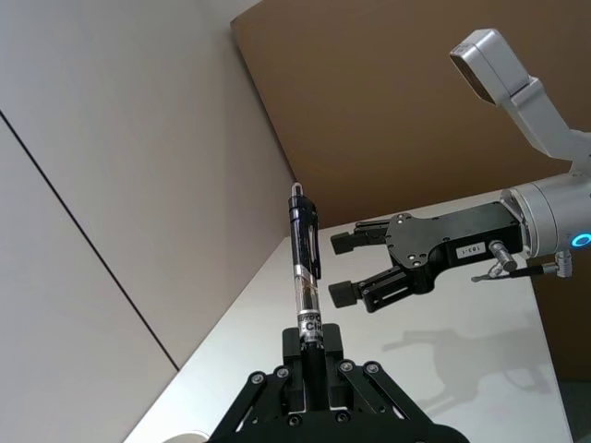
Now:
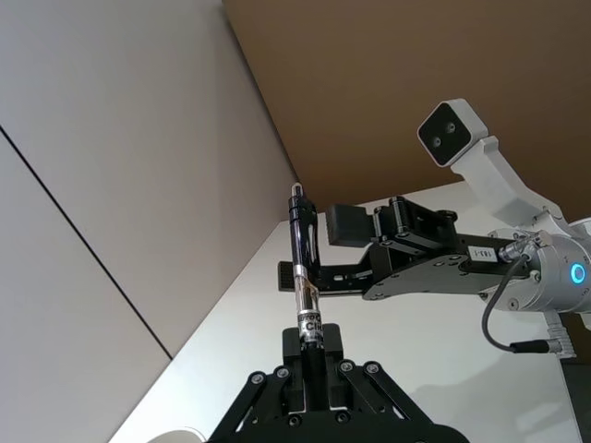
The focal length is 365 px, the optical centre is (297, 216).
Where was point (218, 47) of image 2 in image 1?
[226, 70]
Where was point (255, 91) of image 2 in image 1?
[261, 111]
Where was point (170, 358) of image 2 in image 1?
[177, 369]
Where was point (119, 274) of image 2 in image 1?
[129, 286]
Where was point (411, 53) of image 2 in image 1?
[410, 77]
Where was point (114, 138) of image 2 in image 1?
[127, 156]
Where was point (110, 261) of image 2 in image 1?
[121, 273]
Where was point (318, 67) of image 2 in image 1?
[321, 89]
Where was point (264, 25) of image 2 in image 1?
[270, 49]
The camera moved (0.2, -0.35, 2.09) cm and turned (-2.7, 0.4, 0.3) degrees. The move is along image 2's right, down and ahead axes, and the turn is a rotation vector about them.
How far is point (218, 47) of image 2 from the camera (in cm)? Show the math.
In image 1: (226, 70)
Lens distortion: small
With the camera's turn undone = (226, 70) rotated by (2.7, -0.4, -0.3) degrees = (221, 50)
Disparity in x = 221 - 218 = 3 px, too small to triangulate
Depth by eye: about 72.4 cm
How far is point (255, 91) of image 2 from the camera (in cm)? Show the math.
In image 1: (261, 111)
Lens distortion: small
With the camera's turn undone = (261, 111) rotated by (2.7, -0.4, -0.3) degrees = (257, 92)
Disparity in x = 257 - 255 = 2 px, too small to triangulate
Depth by eye: about 80.6 cm
